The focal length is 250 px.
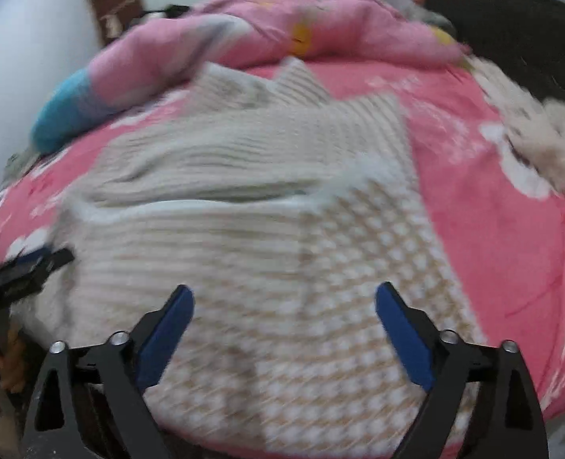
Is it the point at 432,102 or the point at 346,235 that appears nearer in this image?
the point at 346,235

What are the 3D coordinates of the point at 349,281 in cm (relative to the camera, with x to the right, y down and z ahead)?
(4.2, 3.3, 14.8)

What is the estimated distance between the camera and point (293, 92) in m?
0.329

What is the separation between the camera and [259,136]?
0.240 meters

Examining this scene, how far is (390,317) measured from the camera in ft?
0.302

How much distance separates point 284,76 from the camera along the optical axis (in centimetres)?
35.8

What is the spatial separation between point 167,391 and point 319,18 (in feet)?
2.624

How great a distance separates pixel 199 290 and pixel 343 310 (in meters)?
0.092

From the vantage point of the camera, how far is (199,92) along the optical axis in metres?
0.352

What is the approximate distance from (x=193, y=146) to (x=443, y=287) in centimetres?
25.2

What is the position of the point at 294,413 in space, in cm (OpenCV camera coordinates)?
(0.6, 10.0, 10.6)

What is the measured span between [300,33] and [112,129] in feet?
1.966

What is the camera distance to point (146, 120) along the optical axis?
483mm

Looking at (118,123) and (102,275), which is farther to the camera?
(118,123)

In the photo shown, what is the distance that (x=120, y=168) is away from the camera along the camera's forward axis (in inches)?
10.62

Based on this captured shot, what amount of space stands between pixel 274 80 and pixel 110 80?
0.575 meters

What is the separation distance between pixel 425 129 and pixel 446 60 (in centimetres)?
50.1

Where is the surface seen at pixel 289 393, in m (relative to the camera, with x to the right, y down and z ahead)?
(0.003, 0.091, 0.114)

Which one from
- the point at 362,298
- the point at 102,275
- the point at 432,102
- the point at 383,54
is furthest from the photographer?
the point at 383,54

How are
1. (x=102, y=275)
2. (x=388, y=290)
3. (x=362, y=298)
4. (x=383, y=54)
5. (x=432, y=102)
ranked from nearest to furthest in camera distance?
(x=388, y=290), (x=362, y=298), (x=102, y=275), (x=432, y=102), (x=383, y=54)

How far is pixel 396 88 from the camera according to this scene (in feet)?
1.286

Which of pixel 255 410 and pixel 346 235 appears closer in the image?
pixel 255 410

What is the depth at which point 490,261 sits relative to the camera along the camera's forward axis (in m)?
0.141
